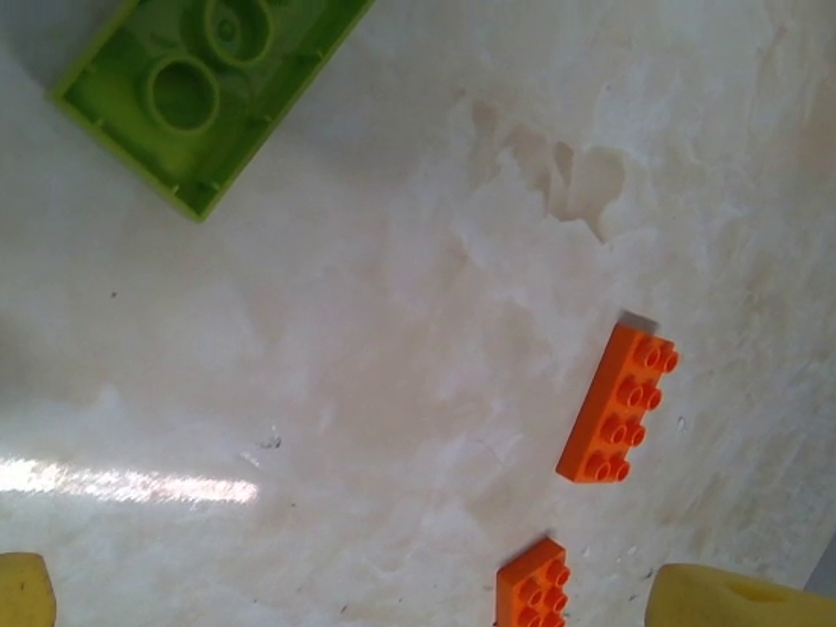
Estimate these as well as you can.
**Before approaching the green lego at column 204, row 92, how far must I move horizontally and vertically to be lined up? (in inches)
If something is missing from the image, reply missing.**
Left 1.0 inches, up 2.8 inches.

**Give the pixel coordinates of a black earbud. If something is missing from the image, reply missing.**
missing

